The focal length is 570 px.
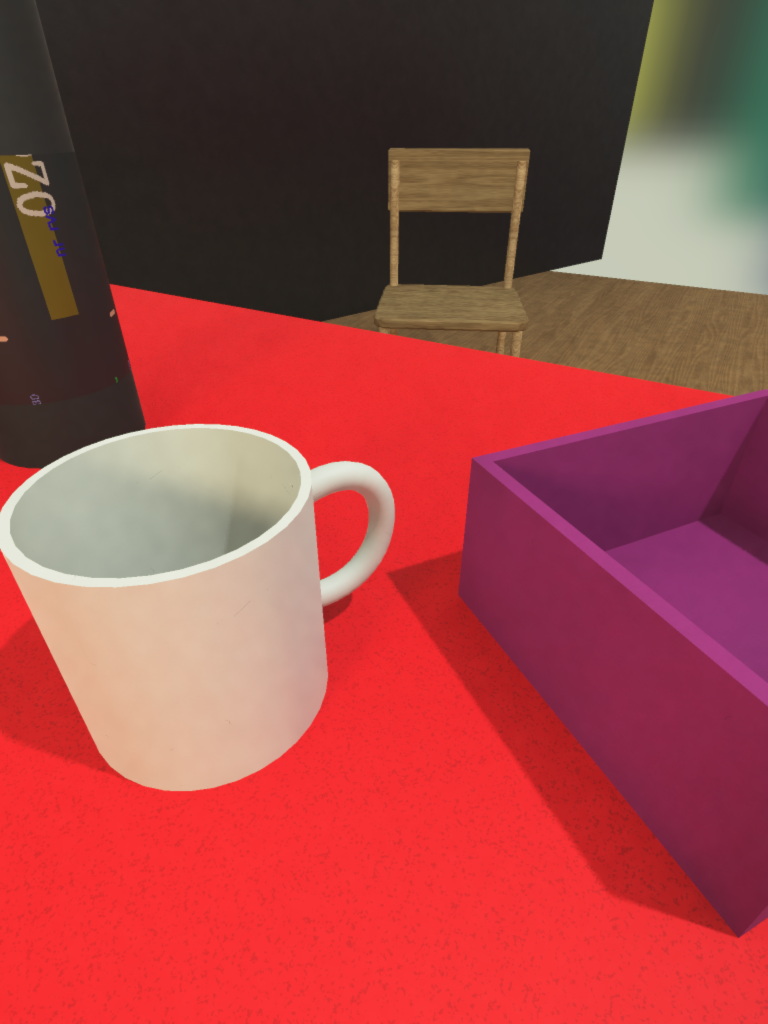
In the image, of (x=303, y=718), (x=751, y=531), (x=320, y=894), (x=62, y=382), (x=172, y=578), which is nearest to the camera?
(x=172, y=578)

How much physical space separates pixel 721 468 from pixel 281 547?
0.224m

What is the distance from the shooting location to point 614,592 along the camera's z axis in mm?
152

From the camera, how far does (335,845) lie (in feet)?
0.521

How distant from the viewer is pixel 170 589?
0.421 ft

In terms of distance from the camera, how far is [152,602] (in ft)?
0.423

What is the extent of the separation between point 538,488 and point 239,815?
15.2 centimetres

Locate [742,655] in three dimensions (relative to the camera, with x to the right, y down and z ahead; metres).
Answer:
(0.134, 0.054, 0.211)

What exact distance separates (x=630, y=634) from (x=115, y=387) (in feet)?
1.019

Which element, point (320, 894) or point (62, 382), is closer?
point (320, 894)

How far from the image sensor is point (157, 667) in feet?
0.461

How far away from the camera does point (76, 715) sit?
0.194 meters

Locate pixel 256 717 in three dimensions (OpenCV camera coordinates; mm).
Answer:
(-37, 60, 164)

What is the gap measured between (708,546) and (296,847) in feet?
0.726

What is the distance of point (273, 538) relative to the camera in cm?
14.0

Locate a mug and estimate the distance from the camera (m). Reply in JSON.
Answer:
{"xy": [200, 632], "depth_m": 0.138}

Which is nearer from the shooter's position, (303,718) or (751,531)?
(303,718)

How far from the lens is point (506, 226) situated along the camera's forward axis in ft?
12.328
